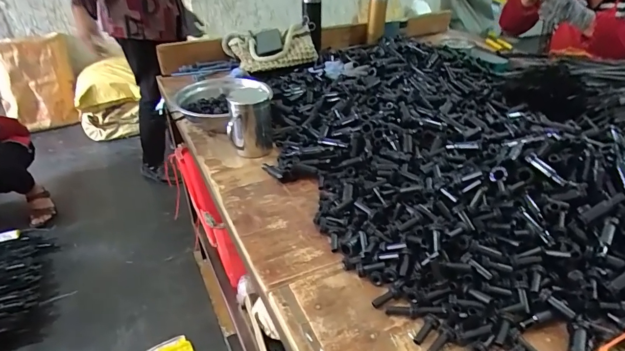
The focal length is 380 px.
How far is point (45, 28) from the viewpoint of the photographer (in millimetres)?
2174

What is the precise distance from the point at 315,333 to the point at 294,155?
0.369 m

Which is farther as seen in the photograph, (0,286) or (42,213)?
(42,213)

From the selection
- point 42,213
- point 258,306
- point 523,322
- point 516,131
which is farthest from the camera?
point 42,213

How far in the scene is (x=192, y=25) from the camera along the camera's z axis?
1765mm

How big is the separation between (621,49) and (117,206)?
6.569ft

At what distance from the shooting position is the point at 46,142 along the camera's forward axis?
86.32 inches

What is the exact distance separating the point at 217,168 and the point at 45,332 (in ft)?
3.312

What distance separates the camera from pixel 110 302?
136.5cm

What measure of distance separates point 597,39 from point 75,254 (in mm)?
1956

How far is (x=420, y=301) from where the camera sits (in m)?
0.461

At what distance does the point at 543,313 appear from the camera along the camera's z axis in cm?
44.2

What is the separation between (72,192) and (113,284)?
2.065 ft

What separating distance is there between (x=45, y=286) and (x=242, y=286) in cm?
73.9

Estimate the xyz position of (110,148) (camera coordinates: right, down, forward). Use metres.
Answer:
(-1.150, -0.152, 2.171)

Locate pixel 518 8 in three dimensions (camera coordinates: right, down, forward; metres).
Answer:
(0.712, -0.580, 1.318)

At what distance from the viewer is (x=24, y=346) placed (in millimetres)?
1211

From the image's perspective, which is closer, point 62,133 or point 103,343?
point 103,343

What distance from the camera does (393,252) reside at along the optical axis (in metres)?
0.508

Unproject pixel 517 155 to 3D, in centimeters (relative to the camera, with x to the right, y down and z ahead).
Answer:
(31.6, -3.1, 58.8)

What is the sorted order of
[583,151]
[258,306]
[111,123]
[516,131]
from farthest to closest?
[111,123]
[258,306]
[516,131]
[583,151]

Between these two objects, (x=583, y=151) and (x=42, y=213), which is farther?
(x=42, y=213)

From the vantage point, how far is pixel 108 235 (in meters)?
1.600
